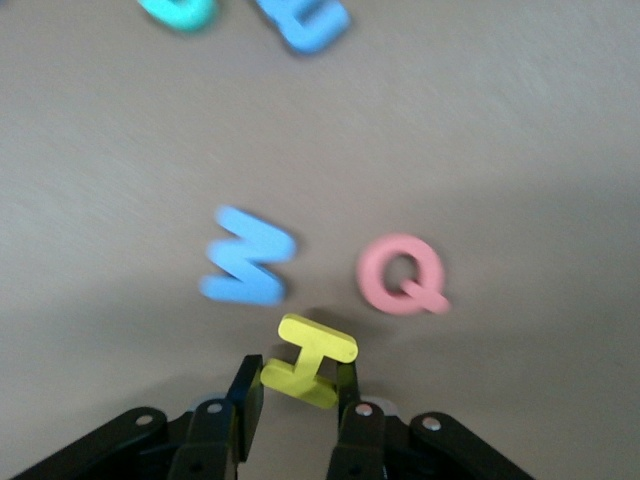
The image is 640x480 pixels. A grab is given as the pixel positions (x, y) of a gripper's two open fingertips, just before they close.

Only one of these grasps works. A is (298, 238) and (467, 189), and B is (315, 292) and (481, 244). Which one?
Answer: B

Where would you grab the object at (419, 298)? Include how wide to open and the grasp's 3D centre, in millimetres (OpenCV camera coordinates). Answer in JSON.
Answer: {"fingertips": [[350, 316], [449, 230]], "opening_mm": 54, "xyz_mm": [31, 12, 160]}

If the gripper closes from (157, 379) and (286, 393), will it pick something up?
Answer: No

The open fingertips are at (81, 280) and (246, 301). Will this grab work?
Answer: No

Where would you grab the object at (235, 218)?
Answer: [[167, 249], [335, 281]]

